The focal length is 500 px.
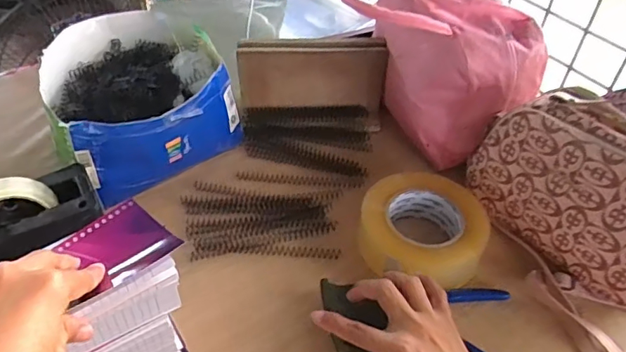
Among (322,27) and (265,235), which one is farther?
(322,27)

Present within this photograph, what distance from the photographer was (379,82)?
70.5 cm

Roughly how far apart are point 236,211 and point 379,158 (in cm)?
20.5

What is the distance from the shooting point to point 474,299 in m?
0.543

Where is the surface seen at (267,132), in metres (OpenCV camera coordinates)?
(-0.065, -0.062, 0.710)

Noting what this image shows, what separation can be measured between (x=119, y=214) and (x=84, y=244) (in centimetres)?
3.6

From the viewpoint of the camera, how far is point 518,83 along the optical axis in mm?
575

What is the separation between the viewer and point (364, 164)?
670 millimetres

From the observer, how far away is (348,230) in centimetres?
57.7

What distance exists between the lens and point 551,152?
1.676 ft

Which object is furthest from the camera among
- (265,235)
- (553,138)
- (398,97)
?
(398,97)

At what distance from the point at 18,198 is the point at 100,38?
0.298 m

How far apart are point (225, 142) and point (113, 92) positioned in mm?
153

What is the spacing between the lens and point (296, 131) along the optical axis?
713 millimetres

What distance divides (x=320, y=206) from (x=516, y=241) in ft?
0.742

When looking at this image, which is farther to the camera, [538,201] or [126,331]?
[538,201]

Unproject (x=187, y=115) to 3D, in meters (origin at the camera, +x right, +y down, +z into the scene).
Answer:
(-0.139, -0.067, 0.553)

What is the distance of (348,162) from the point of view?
665 mm

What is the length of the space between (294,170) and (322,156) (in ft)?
0.150

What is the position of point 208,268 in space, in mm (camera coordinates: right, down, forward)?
(-116, 101, 553)

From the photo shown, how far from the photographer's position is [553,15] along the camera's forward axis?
64.6 centimetres

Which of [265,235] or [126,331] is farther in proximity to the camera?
[265,235]

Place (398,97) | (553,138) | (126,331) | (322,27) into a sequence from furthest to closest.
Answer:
(322,27), (398,97), (553,138), (126,331)
